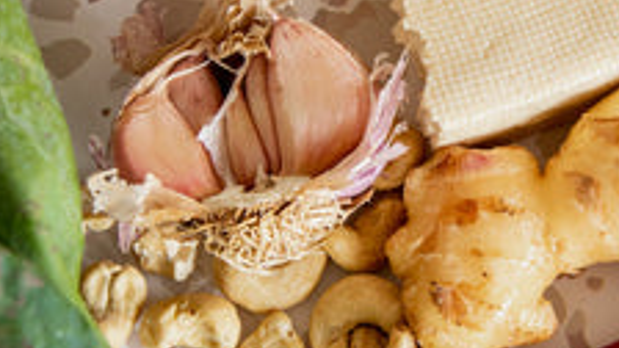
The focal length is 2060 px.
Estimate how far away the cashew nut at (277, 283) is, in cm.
43.8
